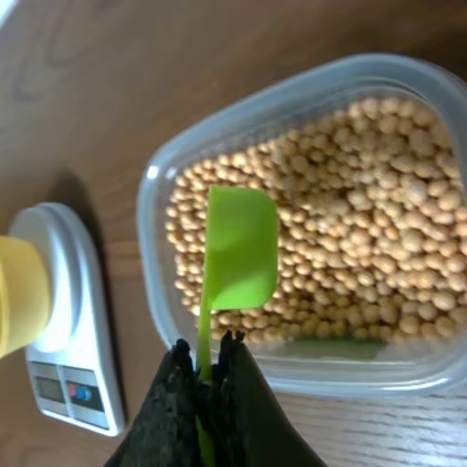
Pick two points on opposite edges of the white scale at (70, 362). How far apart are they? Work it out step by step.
Real span ≈ 21.5 cm
Opposite edges: (45, 202), (81, 425)
Span in the image = √((81 - 45)² + (425 - 202)²) = 226 px
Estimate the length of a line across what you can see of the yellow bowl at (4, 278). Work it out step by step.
Real span ≈ 9.9 cm
Opposite edges: (0, 236), (10, 352)
Span in the image = √((10 - 0)² + (352 - 236)²) = 116 px
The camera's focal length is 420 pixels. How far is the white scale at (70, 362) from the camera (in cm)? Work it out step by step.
Depth = focal length · real span / span in the image = 420 · 21.5 / 226 = 40.0 cm
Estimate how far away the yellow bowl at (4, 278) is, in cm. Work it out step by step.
Depth = focal length · real span / span in the image = 420 · 9.9 / 116 = 35.8 cm
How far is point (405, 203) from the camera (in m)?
0.152
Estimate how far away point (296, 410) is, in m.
0.250
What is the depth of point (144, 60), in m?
0.333
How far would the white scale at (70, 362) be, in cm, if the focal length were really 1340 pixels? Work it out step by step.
Depth = focal length · real span / span in the image = 1340 · 21.5 / 226 = 127.5 cm
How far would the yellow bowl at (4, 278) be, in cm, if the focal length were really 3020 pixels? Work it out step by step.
Depth = focal length · real span / span in the image = 3020 · 9.9 / 116 = 257.7 cm
